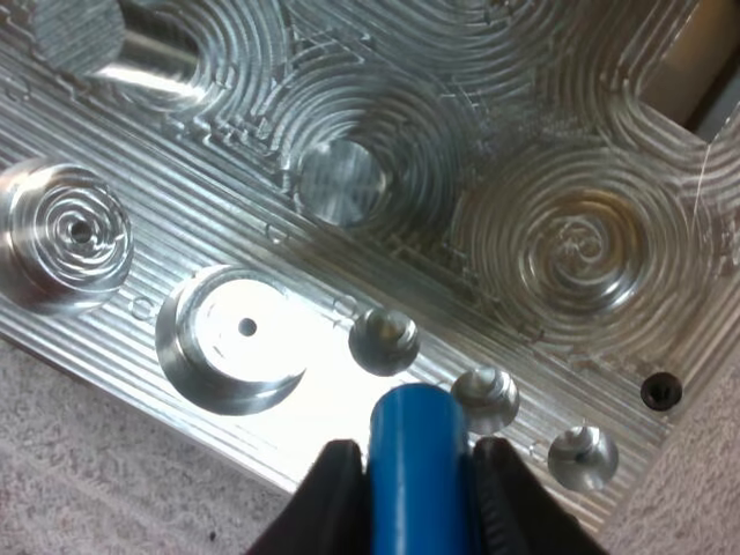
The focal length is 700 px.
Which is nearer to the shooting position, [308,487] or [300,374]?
[308,487]

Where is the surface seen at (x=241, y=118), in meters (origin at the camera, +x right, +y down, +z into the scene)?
(-0.034, -0.042, 0.174)

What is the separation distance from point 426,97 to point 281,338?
0.072 metres

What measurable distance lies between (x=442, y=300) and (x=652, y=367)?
0.057m

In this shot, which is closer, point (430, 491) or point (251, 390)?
point (430, 491)

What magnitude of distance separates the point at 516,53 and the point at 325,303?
0.253ft

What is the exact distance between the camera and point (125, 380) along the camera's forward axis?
189 millimetres

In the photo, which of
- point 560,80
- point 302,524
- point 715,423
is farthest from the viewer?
point 715,423

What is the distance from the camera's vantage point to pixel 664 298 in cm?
17.9

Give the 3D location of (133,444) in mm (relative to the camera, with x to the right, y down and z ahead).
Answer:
(-88, 56, 254)

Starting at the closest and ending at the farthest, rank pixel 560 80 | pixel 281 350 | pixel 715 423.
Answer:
1. pixel 560 80
2. pixel 281 350
3. pixel 715 423

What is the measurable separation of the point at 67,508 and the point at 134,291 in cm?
11.8

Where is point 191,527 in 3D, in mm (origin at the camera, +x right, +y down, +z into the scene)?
(-69, 88, 260)

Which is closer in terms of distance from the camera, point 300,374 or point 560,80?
point 560,80

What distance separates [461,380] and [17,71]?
13.7cm

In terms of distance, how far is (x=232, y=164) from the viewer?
178 millimetres

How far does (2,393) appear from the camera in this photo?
0.251 metres

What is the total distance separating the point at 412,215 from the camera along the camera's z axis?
0.175 metres

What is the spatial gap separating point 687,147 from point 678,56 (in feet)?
0.071

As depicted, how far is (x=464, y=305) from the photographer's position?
0.180 meters

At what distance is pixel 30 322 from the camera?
0.614ft

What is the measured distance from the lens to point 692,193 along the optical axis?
174 millimetres

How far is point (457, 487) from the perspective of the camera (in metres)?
0.095
